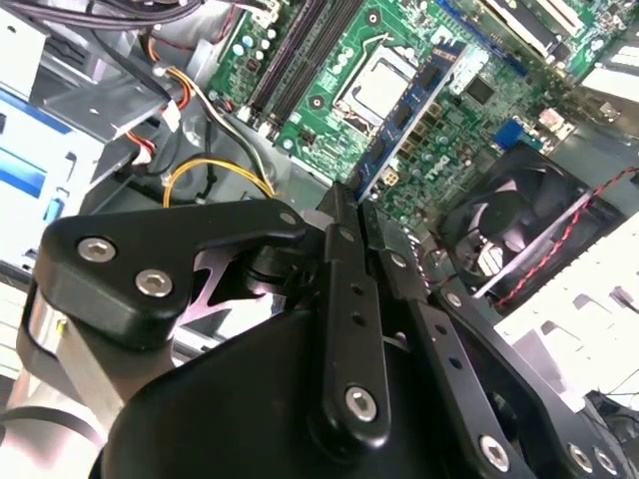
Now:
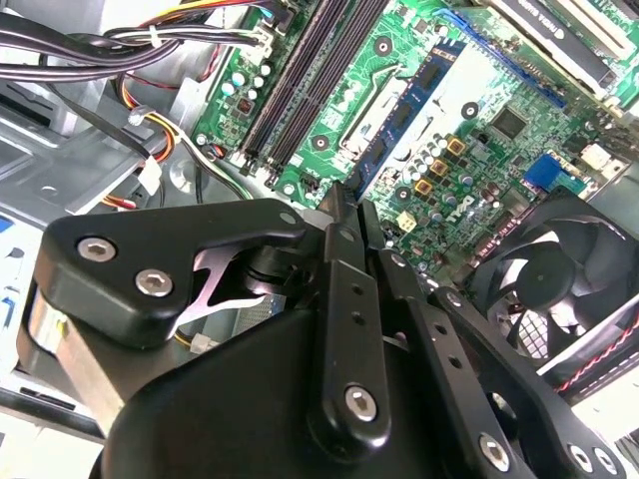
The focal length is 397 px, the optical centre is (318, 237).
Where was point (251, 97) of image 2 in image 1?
[258, 57]
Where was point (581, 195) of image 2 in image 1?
[539, 152]
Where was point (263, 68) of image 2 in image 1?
[269, 32]
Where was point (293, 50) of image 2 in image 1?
[295, 17]
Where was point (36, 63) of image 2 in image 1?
[84, 10]
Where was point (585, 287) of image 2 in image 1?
[532, 218]
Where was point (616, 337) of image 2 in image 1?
[550, 249]
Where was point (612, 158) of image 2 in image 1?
[565, 121]
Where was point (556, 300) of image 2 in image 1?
[508, 229]
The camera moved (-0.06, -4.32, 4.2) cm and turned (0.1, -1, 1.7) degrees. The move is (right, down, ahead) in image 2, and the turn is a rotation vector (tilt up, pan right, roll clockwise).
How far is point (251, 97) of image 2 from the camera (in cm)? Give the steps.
Same point in image 1: (258, 57)
Lens distortion: small
Without the rotation = (258, 57) rotated by (-0.1, 1, -1.7) degrees = (260, 60)
Shift in y = 60 − 97 = -37 px
Pixels from centre = 60 − 237 = -177 px
Depth = (focal length × move down − pixels from centre × move ahead) ÷ shift = (397 × (-4.32) − (-177) × 4.2) ÷ (-37) = (-1715.04 − (-743.4)) ÷ (-37) = -971.64 ÷ (-37) = 26.3 cm
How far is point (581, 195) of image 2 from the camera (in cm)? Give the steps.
Same point in image 1: (539, 152)
Lens distortion: small
Without the rotation = (539, 152) rotated by (-0.1, 1, -1.7) degrees = (545, 145)
Shift in y = 145 − 195 = -50 px
Pixels from centre = 145 − 237 = -92 px
Depth = (focal length × move down − pixels from centre × move ahead) ÷ shift = (397 × (-4.32) − (-92) × 4.2) ÷ (-50) = (-1715.04 − (-386.4)) ÷ (-50) = -1328.64 ÷ (-50) = 26.6 cm
